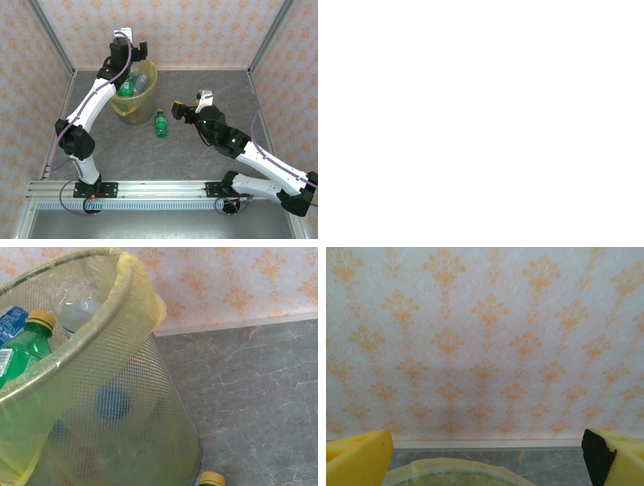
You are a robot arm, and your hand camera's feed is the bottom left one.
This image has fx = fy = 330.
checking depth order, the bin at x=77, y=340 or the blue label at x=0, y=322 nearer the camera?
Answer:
The bin
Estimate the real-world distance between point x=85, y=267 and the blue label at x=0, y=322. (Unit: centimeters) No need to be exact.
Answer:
12 centimeters
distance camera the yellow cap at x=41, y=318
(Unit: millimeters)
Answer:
374 millimeters
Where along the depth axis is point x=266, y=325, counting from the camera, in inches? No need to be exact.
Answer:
24 inches
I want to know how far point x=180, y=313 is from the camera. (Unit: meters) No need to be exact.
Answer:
0.72 meters
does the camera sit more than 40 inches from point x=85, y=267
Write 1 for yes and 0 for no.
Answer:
0
